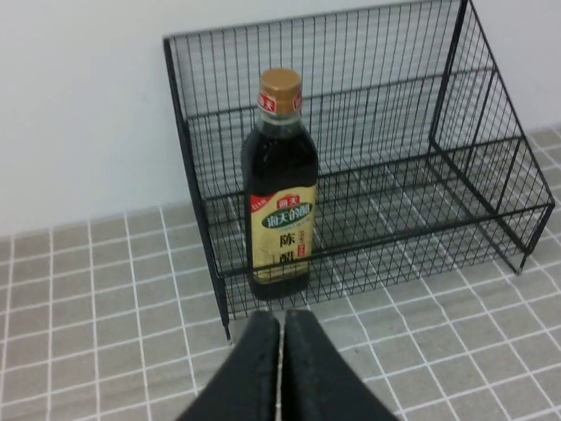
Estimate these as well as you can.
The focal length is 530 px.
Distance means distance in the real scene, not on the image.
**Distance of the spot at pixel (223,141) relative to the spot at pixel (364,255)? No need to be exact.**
0.23 meters.

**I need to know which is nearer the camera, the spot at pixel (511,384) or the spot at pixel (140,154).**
The spot at pixel (511,384).

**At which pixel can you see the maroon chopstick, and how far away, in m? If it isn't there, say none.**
none

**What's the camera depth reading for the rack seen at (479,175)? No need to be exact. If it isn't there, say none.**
0.77 meters.

